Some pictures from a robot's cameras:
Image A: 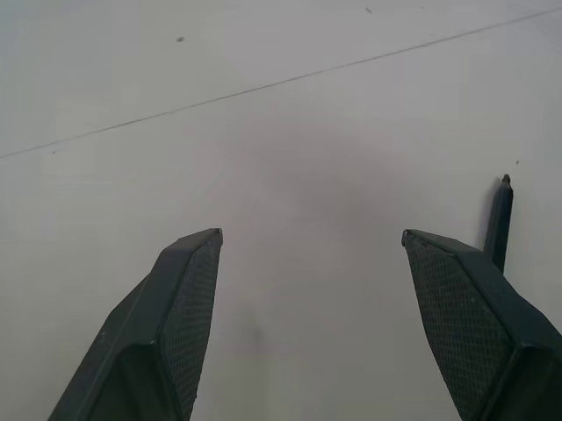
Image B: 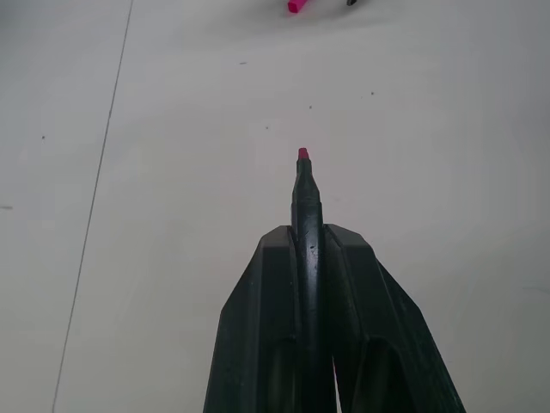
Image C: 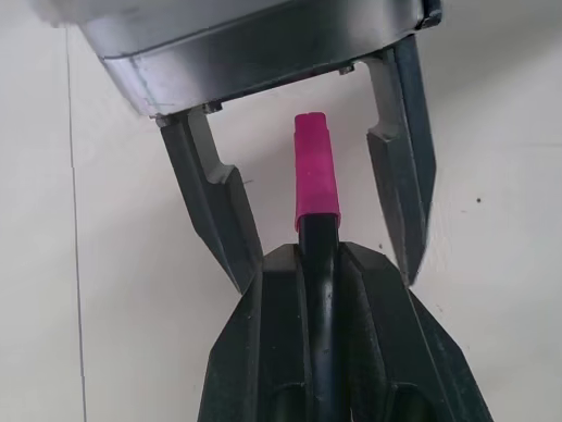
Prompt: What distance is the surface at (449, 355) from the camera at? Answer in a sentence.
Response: The depth is 6.3 centimetres.

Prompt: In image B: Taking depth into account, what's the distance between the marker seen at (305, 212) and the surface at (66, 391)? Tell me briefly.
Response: Approximately 20.9 centimetres.

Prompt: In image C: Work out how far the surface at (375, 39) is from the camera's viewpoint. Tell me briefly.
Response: 8.0 centimetres or so.

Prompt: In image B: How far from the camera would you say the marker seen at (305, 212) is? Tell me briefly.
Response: Estimated at 9.1 centimetres.

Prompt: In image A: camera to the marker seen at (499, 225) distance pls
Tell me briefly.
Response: Depth: 16.5 centimetres.

